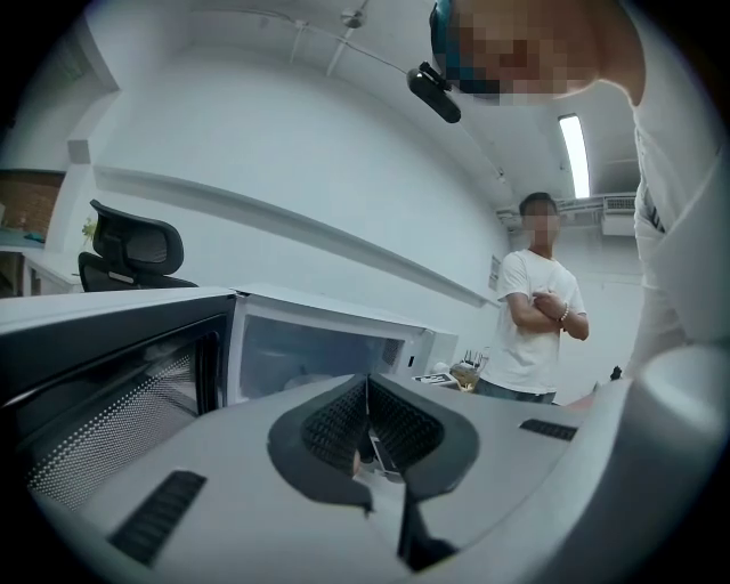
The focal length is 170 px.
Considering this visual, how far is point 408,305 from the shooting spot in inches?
69.43

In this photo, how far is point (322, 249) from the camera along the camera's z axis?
1320mm

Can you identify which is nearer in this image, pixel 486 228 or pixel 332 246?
pixel 332 246

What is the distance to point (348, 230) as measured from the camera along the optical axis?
1.262 m

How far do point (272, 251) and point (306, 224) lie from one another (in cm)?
33.3

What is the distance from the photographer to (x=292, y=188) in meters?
1.044

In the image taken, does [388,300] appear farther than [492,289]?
No

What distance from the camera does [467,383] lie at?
201.2cm

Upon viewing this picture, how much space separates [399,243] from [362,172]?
2.256 feet

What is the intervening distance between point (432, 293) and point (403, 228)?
0.861 meters

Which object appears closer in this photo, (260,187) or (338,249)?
(260,187)

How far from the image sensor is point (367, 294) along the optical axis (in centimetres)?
153.4

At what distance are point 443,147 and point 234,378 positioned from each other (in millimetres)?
2703

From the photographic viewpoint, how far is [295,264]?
123.7 centimetres

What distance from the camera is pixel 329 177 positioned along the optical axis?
1149 mm

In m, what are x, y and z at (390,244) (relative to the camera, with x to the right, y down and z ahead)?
(0.219, -0.405, 1.442)

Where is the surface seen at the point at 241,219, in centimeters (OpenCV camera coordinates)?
(-88.5, -51.7, 102.3)
